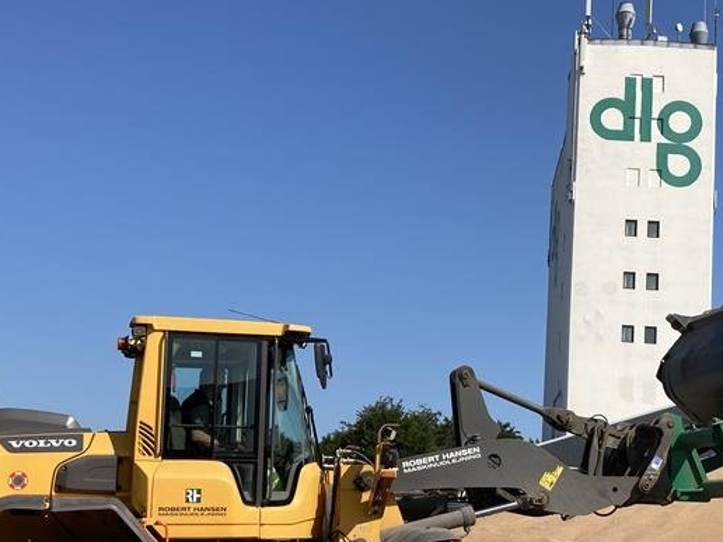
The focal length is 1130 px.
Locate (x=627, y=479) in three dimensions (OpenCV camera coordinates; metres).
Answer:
(1.99, 1.56, 8.26)

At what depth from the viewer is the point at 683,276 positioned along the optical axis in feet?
159

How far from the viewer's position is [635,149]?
4892 cm

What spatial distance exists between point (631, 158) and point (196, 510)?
44057mm

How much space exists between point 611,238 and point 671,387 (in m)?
39.1

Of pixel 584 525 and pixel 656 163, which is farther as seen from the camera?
pixel 656 163

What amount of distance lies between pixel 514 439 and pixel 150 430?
2539 millimetres

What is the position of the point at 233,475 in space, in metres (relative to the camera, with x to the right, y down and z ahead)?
(-0.83, 1.33, 7.40)

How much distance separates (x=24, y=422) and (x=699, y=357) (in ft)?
18.9

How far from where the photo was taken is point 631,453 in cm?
848

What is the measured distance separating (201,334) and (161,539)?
1341 millimetres

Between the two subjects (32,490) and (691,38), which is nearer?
(32,490)

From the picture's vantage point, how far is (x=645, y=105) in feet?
161

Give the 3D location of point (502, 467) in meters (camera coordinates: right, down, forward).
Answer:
(1.01, 1.41, 8.02)

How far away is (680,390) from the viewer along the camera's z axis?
33.7 ft

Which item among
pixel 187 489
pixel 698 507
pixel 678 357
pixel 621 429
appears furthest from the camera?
pixel 698 507

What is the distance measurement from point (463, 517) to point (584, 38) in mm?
44964

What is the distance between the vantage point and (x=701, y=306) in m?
48.8

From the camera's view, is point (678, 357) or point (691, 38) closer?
point (678, 357)

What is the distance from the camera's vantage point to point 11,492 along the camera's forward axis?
7.25 m

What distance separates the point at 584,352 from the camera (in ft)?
158

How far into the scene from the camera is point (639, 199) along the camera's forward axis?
4890cm

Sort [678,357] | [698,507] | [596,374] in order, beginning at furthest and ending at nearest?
[596,374], [698,507], [678,357]
